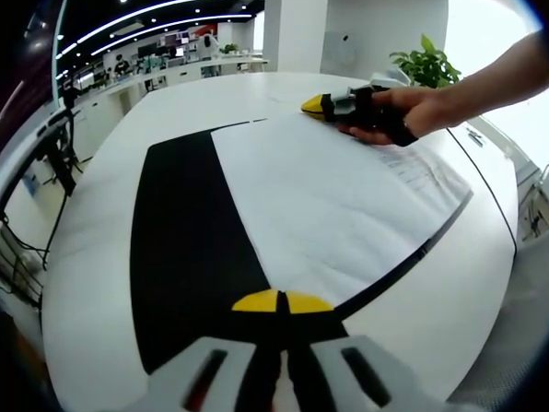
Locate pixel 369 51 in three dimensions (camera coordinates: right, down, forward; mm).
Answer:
(1378, -2275, 1906)

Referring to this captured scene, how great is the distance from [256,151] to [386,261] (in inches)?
7.73

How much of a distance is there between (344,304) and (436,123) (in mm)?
249

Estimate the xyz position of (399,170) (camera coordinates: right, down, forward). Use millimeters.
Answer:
(168, -48, 220)

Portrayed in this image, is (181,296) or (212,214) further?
(212,214)

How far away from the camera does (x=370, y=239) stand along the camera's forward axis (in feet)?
0.493

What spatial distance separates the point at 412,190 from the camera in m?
0.192

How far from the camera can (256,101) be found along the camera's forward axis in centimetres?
41.6

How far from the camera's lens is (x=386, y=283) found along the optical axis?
0.413 ft

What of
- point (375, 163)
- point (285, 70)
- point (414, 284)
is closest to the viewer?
point (414, 284)

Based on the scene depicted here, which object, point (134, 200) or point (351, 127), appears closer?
point (134, 200)

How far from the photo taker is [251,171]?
0.214 meters

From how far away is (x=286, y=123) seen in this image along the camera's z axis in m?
0.305

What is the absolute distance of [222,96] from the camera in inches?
18.35

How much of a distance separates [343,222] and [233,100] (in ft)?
1.357

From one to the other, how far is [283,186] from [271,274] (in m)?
0.095

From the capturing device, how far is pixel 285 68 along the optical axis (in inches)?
89.30

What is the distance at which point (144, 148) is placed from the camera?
26.5cm

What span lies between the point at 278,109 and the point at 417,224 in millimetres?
344

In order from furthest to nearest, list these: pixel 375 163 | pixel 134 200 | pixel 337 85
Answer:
pixel 337 85 → pixel 375 163 → pixel 134 200

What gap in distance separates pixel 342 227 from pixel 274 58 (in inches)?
115.51

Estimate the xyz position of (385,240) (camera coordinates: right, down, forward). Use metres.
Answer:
(0.097, 0.030, 0.149)

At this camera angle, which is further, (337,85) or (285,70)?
(285,70)
